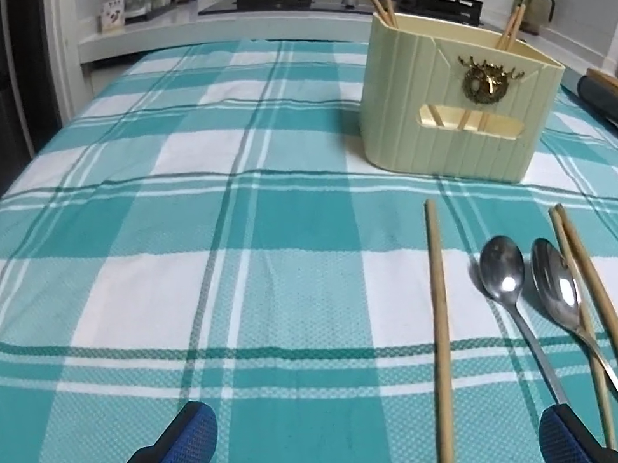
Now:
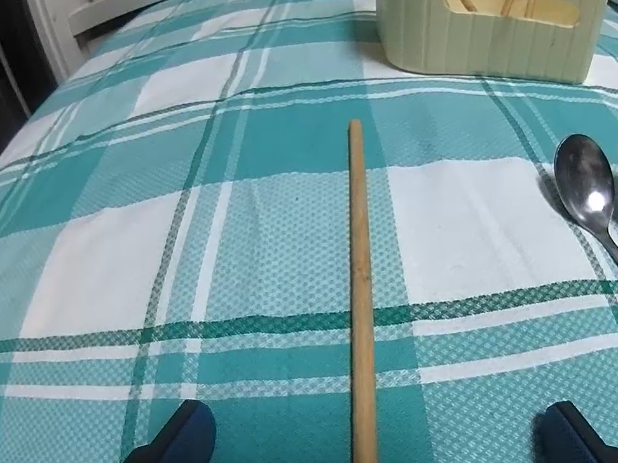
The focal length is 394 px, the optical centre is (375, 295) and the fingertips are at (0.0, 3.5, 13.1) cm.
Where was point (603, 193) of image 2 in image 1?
[515, 278]
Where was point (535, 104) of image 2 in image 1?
[477, 203]
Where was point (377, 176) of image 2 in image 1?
[355, 257]
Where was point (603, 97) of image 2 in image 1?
[535, 195]
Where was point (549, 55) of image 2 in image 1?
[494, 160]
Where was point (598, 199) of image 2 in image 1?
[510, 282]
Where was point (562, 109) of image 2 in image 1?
[498, 207]
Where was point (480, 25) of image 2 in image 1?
[442, 136]
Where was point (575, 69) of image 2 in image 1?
[515, 171]
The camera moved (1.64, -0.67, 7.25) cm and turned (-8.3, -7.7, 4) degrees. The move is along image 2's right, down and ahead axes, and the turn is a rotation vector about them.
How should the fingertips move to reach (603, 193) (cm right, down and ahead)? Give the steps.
In image 1: (515, 278)
Lens distortion: too large to triangulate
Depth ≈ 14.7 cm
Right of the camera ≈ 10.0 cm
Down from the camera ≈ -4.5 cm
From the fingertips = (right, down, depth) - fingertips = (10.0, -4.5, 14.7) - (0.0, 3.5, 13.1) = (10.0, -8.0, 1.6) cm
Would closing now pinch that exact spot? no
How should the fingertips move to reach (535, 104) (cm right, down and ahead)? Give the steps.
In image 1: (477, 203)
Lens distortion: too large to triangulate
Depth ≈ 21.3 cm
Right of the camera ≈ 10.1 cm
Down from the camera ≈ -12.1 cm
From the fingertips = (right, down, depth) - fingertips = (10.1, -12.1, 21.3) - (0.0, 3.5, 13.1) = (10.1, -15.6, 8.2) cm
Would closing now pinch that exact spot? no
